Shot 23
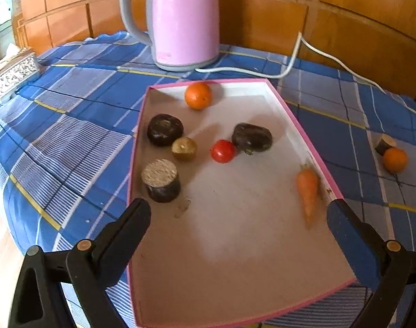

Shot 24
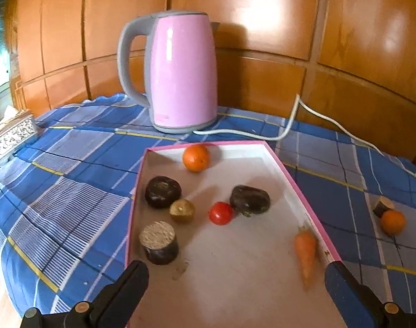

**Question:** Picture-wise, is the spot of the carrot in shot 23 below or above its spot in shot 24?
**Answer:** above

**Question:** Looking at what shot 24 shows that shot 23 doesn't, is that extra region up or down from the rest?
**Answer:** up

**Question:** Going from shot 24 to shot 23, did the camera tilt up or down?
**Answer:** down

